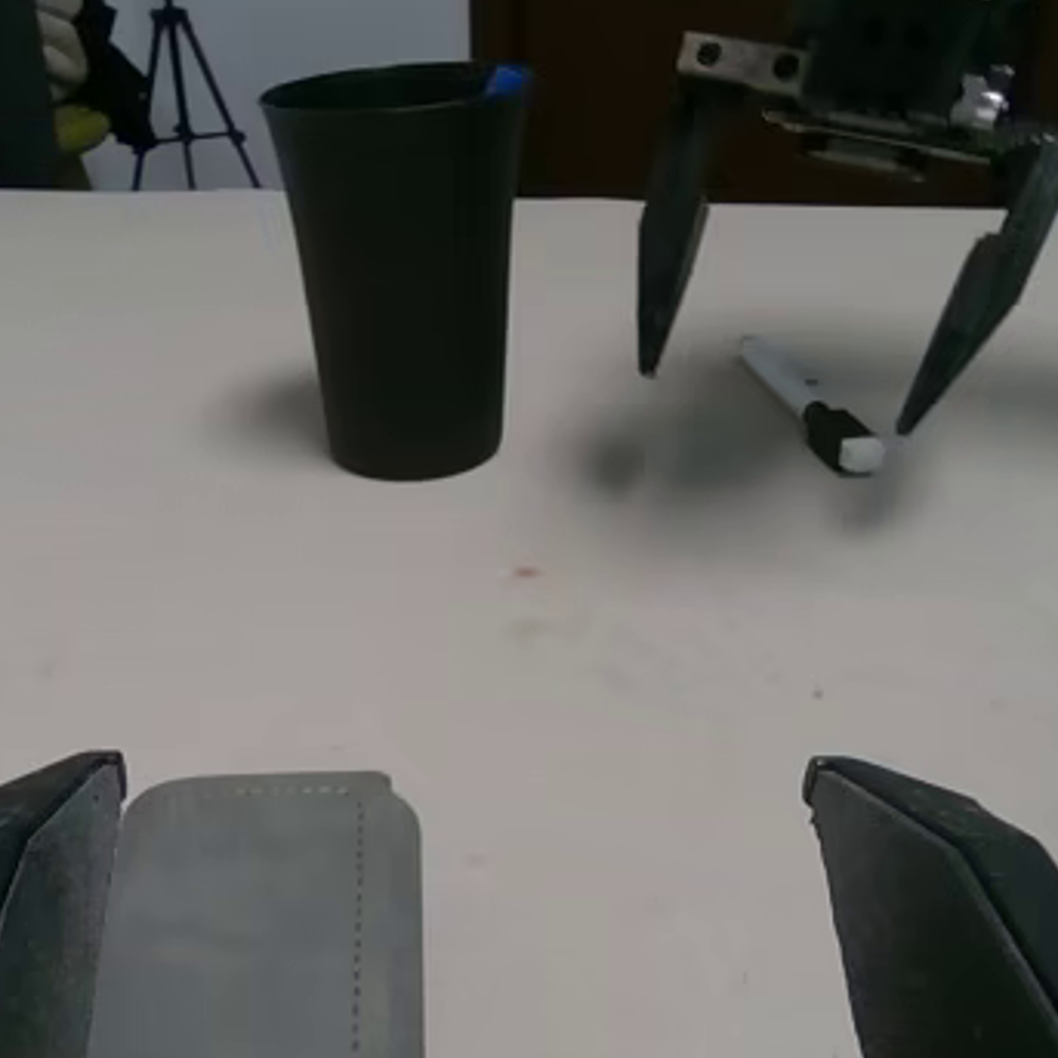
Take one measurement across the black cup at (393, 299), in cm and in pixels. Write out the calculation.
True size ≈ 13.2 cm
Edges: (393, 69), (393, 479)
Apparent size = 479 - 69 = 410 px
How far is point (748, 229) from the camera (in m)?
0.599
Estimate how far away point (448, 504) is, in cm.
37.8
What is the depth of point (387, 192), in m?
0.335
